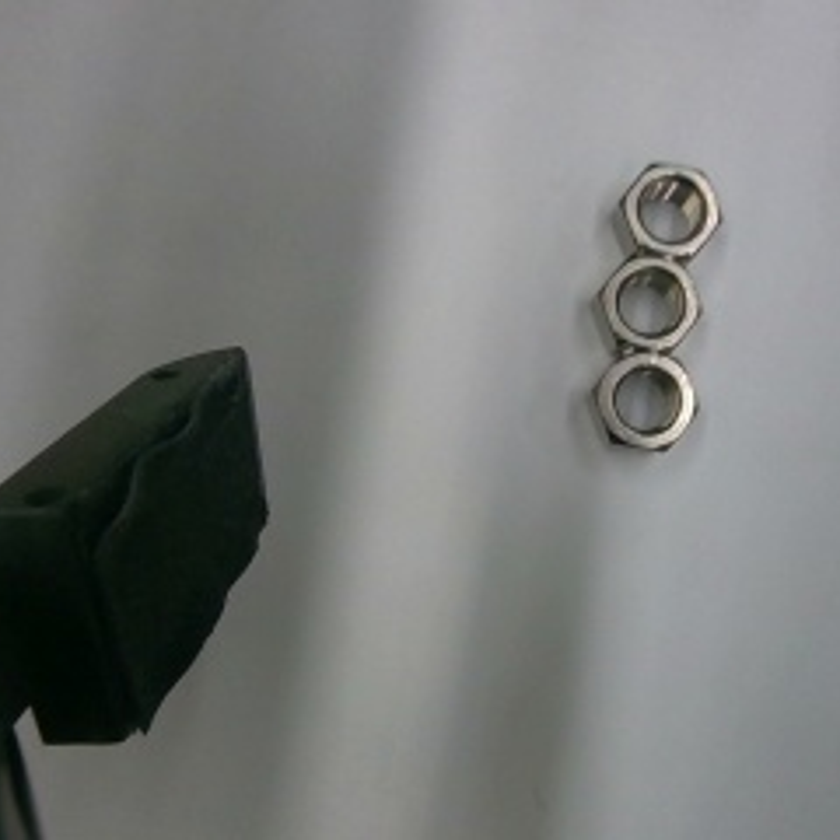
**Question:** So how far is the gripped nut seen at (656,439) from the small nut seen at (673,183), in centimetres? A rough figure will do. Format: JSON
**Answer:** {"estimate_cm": 6}

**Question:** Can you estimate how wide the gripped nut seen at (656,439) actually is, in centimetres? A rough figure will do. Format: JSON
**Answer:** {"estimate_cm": 2}

